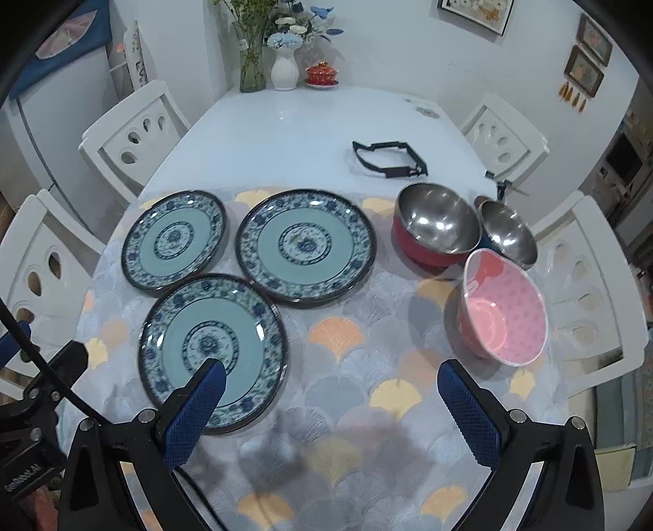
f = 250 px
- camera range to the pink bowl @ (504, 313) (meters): 0.281
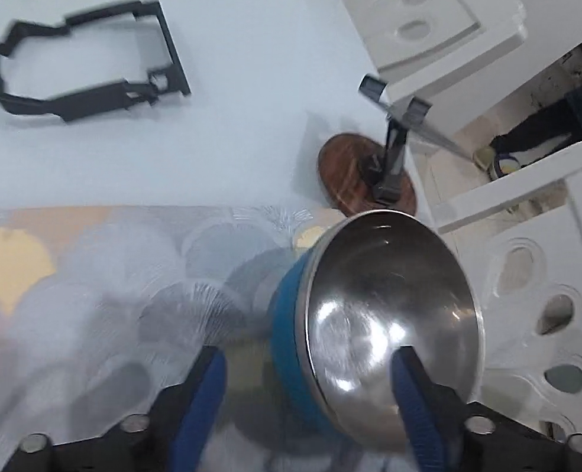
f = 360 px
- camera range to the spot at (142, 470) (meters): 0.061
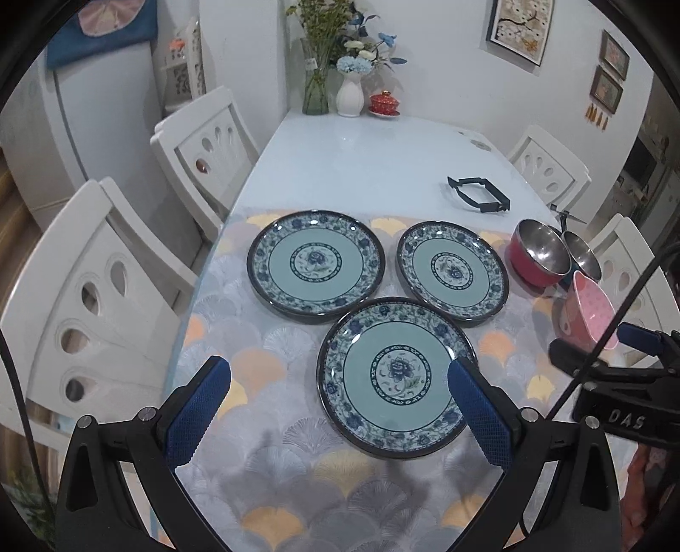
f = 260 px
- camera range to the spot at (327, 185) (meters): 0.469
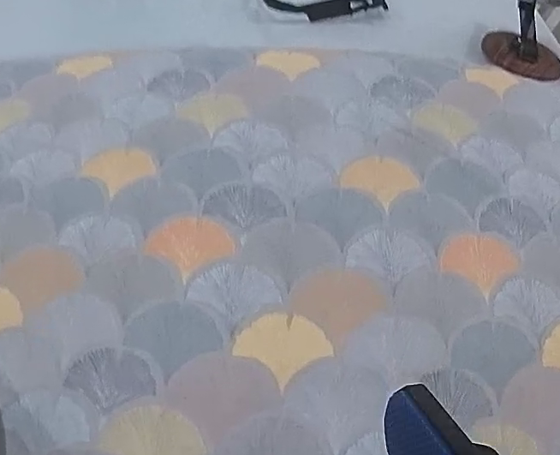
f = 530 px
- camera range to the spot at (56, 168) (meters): 0.379
